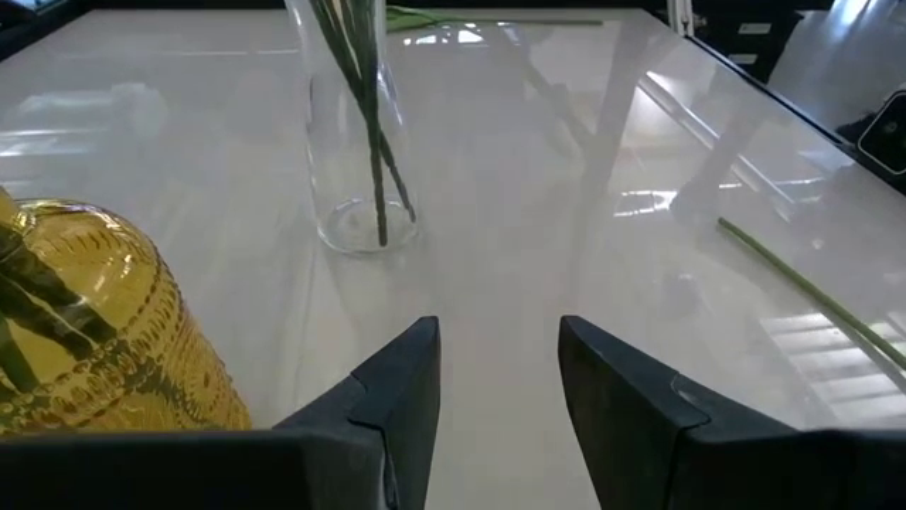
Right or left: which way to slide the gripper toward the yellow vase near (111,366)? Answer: left
